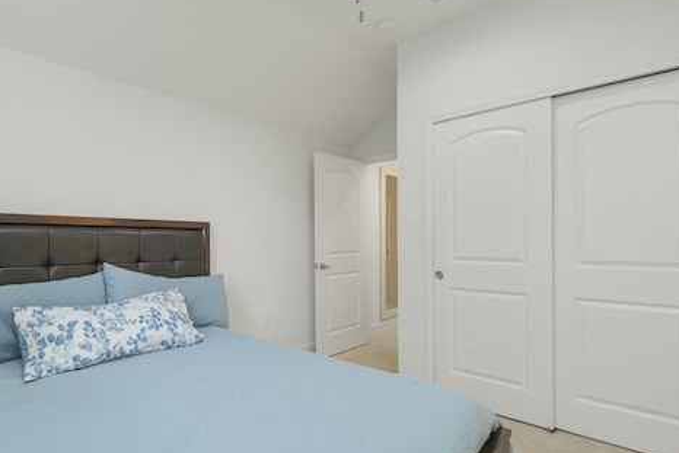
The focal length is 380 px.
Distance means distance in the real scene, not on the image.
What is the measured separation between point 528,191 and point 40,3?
2.91 meters

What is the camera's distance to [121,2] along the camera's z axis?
203 centimetres

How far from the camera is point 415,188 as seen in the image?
2893mm

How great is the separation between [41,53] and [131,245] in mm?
1191

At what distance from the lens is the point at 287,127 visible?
3.59 meters

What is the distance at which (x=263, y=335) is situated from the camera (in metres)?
3.28

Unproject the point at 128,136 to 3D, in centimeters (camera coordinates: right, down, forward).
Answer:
(-142, -60, 246)

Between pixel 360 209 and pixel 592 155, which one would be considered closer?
pixel 592 155

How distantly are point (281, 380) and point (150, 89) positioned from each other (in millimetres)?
2230

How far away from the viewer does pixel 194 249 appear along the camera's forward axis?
2.67 metres

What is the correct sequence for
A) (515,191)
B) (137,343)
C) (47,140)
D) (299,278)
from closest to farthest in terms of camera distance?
(137,343), (47,140), (515,191), (299,278)

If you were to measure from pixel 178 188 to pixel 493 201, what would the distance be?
2.19 metres

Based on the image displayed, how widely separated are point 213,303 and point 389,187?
3.43m

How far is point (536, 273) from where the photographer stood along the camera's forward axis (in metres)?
2.44

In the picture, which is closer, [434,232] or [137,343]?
[137,343]

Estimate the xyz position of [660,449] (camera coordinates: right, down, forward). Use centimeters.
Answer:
(164, 116, 209)

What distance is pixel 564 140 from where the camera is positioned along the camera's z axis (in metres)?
2.41

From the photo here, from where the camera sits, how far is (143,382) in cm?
135

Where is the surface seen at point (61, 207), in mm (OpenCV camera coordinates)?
(-1658, -112, 2113)

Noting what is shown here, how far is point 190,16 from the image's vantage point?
2279 millimetres

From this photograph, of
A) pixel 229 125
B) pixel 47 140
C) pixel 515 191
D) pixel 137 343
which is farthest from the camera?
pixel 229 125

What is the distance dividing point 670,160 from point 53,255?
10.8 feet
